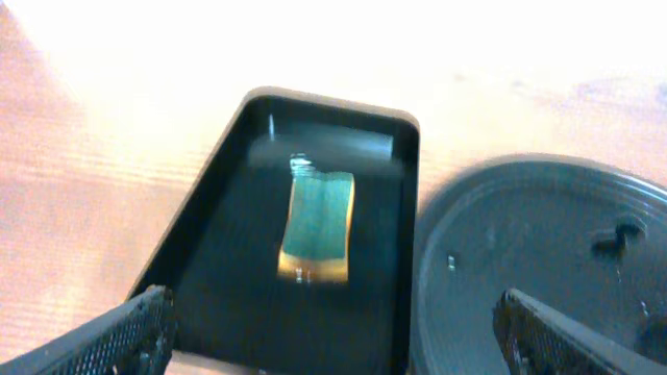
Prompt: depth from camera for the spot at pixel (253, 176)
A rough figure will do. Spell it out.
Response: Thirty-five centimetres

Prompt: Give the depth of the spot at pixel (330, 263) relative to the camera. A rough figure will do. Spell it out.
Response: Twenty-seven centimetres

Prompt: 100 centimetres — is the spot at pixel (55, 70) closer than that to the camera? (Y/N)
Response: Y

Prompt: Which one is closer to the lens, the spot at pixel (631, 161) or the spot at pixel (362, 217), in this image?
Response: The spot at pixel (362, 217)

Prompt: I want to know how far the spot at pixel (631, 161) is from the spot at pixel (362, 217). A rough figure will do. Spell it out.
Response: Thirty-five centimetres

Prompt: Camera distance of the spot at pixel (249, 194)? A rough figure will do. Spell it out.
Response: Thirty-three centimetres

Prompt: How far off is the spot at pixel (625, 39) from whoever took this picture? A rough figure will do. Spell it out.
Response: Fifty-three centimetres

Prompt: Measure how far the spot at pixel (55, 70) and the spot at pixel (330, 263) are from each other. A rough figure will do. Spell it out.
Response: Forty-five centimetres

